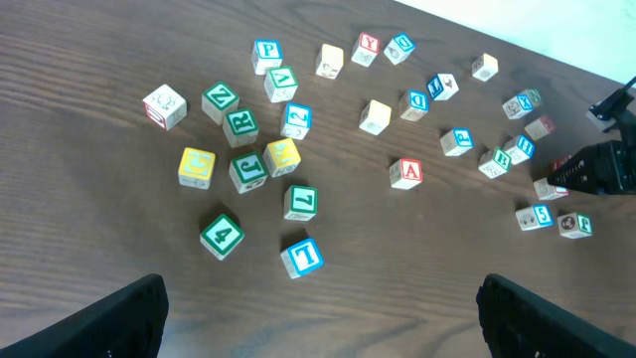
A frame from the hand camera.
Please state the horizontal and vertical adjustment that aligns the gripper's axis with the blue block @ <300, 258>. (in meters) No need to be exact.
0.02 meters to the left and 0.14 meters down
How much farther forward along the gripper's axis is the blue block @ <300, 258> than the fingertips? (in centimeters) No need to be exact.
19 centimeters
